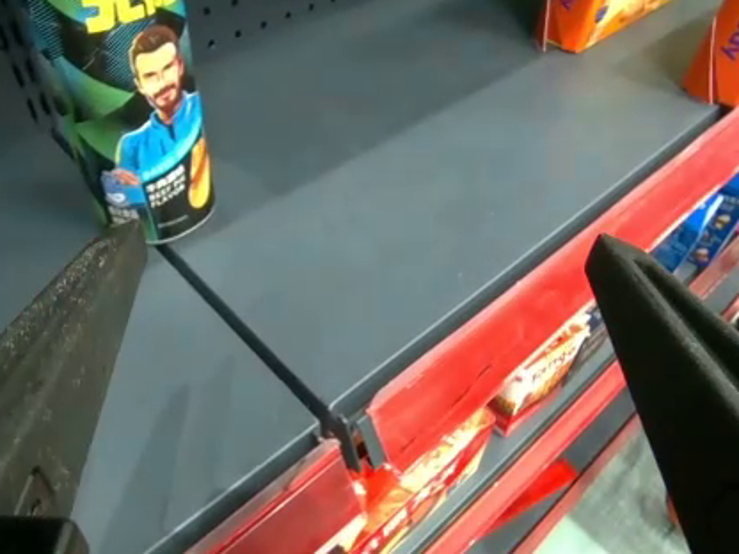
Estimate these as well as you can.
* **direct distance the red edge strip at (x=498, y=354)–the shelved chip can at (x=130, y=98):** 8.0 inches
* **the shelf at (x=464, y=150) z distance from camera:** 14.7 inches
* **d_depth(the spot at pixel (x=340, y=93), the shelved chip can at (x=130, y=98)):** 6.5 inches
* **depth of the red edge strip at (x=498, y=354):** 11.5 inches
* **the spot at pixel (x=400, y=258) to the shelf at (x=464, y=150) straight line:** 4.1 inches
